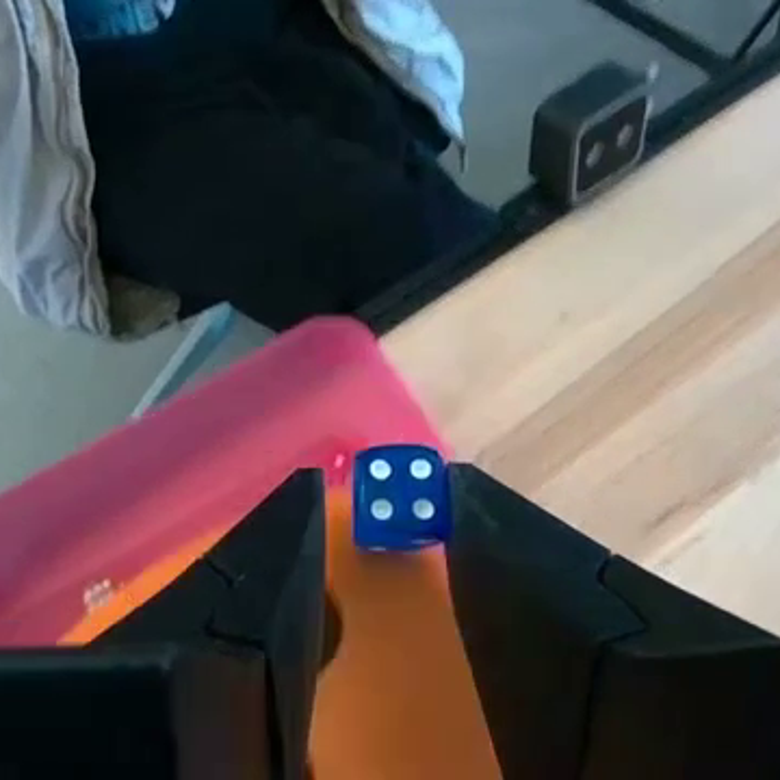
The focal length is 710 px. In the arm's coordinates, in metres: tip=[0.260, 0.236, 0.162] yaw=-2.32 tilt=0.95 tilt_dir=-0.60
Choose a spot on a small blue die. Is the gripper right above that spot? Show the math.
Small blue die: at (404, 518)
Going straight down, the gripper lands at: (398, 507)
Offset right in the image ≈ 0.001 m
Offset up in the image ≈ -0.004 m
Image right, in the arm's axes = (cos(yaw), sin(yaw)) = (cos(-2.32), sin(-2.32)) = (-0.681, -0.732)
Image up, in the arm's axes = (-sin(yaw), cos(yaw)) = (0.732, -0.681)
Move = offset right × image right + offset up × image up = 0.001 × (-0.681, -0.732) + (-0.004) × (0.732, -0.681) = (-0.004, 0.002) m
New position = tip + move = (0.260, 0.236) + (-0.004, 0.002) = (0.256, 0.238) m
Length of the move = √((-0.004)² + 0.002²) = 0.004 m
Lined up (within 0.02 m)? 0.004 < 0.02, so yes
